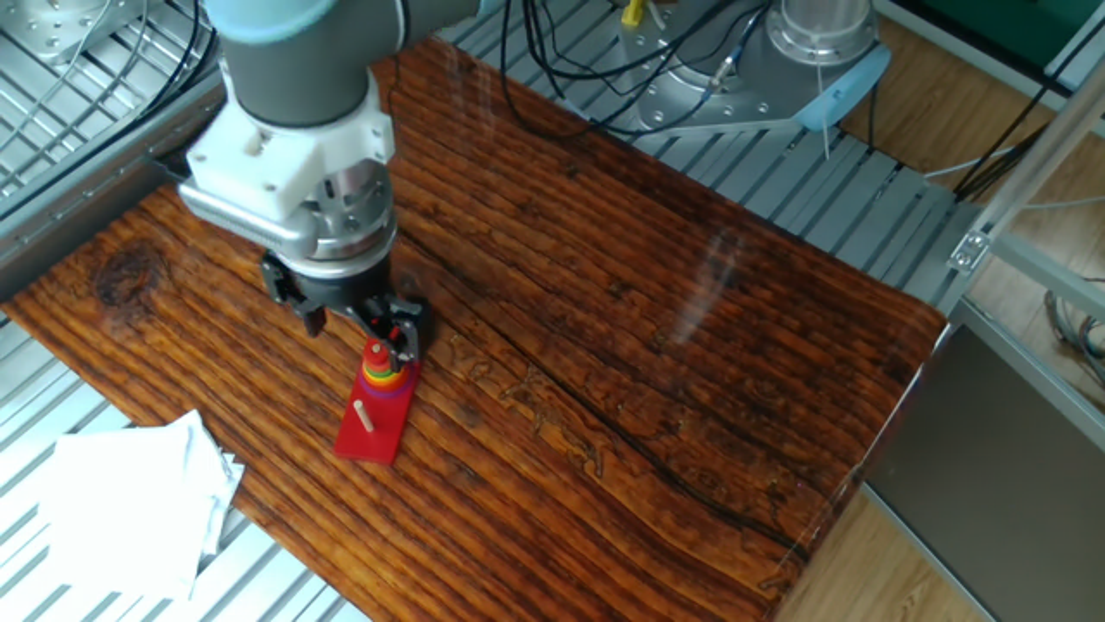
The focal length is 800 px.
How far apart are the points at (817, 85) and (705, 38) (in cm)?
15.7
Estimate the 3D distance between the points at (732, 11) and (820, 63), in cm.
13.4
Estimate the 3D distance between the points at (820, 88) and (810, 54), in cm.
4.7
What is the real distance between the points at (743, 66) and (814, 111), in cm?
10.3
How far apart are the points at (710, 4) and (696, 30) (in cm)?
4.3
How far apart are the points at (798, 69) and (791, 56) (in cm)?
1.7
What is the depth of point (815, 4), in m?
0.770
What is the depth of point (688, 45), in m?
0.976
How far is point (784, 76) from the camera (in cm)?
87.3
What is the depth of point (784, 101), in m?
0.904
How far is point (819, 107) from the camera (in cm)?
86.9
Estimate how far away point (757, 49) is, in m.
0.897
